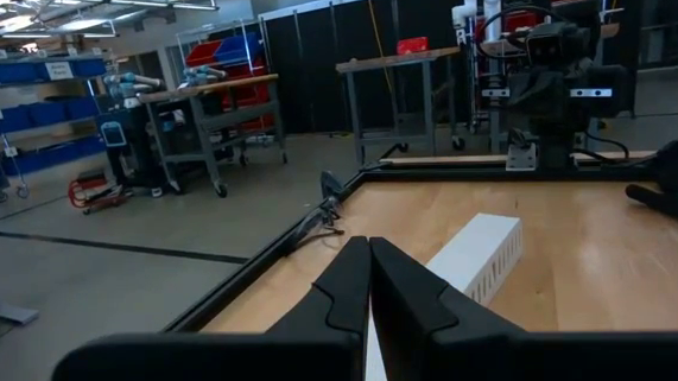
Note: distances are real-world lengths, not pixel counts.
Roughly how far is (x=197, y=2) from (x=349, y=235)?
6337 millimetres

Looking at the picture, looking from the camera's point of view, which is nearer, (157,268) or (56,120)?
(157,268)

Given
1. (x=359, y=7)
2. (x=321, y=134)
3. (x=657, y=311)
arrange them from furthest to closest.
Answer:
(x=321, y=134), (x=359, y=7), (x=657, y=311)

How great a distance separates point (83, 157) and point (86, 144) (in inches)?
6.53

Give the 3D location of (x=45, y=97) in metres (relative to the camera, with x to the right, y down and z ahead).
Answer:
(-3.768, -1.191, 4.862)

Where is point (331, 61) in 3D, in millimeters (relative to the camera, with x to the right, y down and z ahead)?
(-88, -1590, 4704)

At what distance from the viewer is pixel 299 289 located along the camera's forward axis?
0.470m

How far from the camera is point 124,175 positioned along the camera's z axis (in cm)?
389.3

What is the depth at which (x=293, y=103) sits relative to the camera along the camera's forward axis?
203.58 inches

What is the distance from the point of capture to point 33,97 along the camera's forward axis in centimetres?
472.2

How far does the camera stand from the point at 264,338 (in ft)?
0.118

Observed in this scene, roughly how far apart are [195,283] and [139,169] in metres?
2.278

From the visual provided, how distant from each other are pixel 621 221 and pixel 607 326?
0.239 m

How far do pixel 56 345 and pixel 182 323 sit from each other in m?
1.747

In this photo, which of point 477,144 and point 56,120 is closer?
point 477,144

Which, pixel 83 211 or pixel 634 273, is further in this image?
pixel 83 211

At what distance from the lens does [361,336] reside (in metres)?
0.060

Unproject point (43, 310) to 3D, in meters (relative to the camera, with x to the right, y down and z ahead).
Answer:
(-1.548, 0.628, 1.990)

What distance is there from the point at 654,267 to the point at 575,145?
1.072 ft

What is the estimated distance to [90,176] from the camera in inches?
147.40

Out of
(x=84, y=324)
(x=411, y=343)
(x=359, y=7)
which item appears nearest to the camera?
(x=411, y=343)

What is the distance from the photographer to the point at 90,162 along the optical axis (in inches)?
188.38

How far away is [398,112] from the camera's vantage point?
4053mm
